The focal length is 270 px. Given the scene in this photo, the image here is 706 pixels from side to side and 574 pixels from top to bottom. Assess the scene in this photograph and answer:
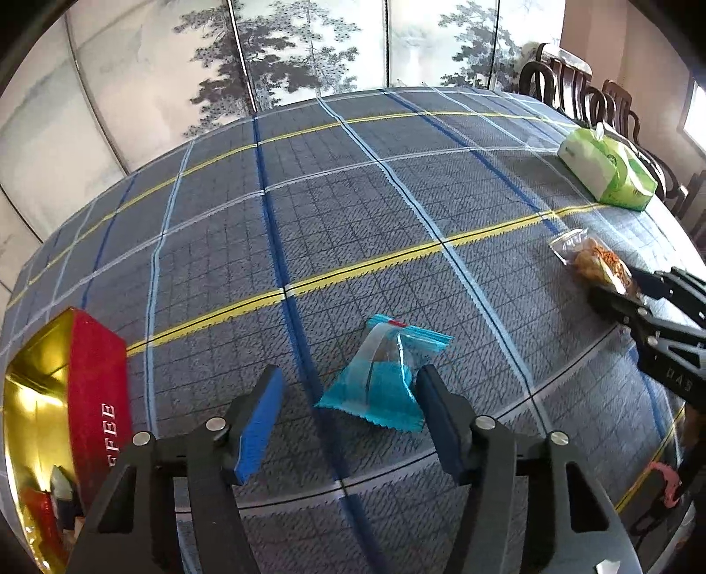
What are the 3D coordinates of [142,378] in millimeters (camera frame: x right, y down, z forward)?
(-130, 48, 127)

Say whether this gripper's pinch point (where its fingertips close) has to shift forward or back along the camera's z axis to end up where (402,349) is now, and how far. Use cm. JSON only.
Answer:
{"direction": "back", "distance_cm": 2.7}

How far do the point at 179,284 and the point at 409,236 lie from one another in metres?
0.160

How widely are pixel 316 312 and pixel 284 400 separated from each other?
0.161 feet

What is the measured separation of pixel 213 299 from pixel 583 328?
23.5cm

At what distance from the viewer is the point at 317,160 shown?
225 mm

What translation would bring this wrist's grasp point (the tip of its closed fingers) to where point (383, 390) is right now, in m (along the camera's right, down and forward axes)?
(0.012, -0.001, -0.031)

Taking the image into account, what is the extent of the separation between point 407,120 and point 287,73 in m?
0.606

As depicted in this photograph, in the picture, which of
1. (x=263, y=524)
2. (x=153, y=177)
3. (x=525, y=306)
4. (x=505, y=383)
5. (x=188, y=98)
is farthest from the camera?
(x=188, y=98)

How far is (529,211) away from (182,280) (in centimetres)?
27.0

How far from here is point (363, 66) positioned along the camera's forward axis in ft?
2.144

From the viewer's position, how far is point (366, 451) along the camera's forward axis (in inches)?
4.19

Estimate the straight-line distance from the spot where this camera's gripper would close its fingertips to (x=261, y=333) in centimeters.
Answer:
5.2

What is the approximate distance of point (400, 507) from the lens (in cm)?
9.2

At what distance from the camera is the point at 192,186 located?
228 millimetres

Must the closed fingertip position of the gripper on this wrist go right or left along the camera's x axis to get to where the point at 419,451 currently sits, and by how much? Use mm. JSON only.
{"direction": "right", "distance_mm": 30}

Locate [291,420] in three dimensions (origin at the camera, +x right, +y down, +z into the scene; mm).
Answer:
(-28, 55, 115)

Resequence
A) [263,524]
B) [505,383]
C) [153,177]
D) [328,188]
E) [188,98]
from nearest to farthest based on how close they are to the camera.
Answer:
[263,524] < [505,383] < [328,188] < [153,177] < [188,98]

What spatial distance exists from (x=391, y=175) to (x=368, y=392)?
0.574ft

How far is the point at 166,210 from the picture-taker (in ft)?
0.695

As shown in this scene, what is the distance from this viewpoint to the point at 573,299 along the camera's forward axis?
0.448ft

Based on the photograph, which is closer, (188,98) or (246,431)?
(246,431)

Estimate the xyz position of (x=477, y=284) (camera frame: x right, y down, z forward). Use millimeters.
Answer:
(73, -9, 147)

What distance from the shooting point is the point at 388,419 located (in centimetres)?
9.8

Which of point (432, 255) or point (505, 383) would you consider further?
point (432, 255)

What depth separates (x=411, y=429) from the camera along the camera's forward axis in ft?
0.317

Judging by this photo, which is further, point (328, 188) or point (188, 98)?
point (188, 98)
